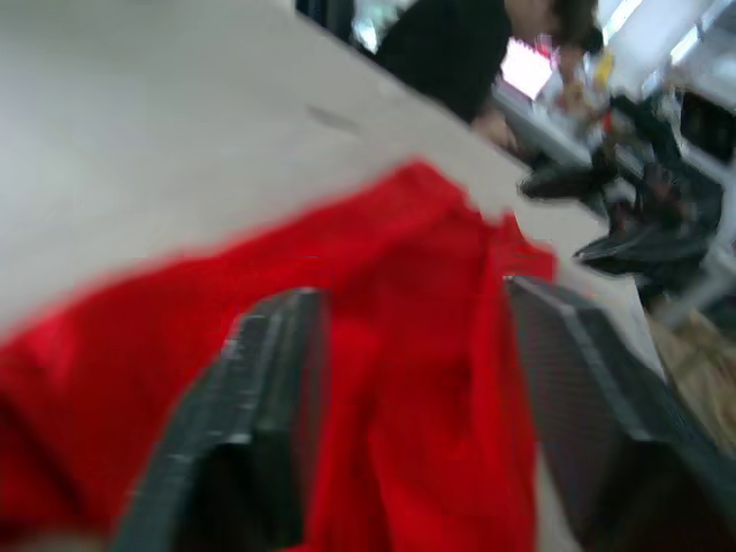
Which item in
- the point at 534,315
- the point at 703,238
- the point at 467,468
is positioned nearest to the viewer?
the point at 534,315

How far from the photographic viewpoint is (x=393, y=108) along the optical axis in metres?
0.56

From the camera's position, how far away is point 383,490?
0.15 meters

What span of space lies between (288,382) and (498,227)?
36.2 centimetres

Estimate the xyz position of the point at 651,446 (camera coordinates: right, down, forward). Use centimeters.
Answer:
(3.5, 2.1, 5.6)

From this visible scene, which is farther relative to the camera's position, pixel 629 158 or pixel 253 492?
pixel 629 158

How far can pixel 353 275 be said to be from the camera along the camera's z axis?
0.783 ft

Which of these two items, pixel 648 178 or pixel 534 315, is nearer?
pixel 534 315

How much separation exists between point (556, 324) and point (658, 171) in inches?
9.79

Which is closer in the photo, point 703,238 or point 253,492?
point 253,492

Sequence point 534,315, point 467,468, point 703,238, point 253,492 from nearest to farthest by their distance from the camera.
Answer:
point 253,492
point 534,315
point 467,468
point 703,238

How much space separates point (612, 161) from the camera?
0.28 metres

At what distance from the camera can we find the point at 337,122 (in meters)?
0.43

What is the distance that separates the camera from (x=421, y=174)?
0.41m

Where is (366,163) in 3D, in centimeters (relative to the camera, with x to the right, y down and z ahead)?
(-0.2, -9.4, 38.2)

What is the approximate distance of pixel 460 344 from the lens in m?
0.23

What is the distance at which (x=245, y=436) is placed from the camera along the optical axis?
0.06 metres

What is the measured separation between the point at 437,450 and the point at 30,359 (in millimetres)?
137

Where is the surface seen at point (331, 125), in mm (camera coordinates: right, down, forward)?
(-34, -136, 412)

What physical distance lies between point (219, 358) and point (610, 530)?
0.06 m

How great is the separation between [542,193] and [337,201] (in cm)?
14.9

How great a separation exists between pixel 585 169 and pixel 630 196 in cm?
4.3

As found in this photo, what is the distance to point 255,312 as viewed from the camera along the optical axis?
0.255 feet
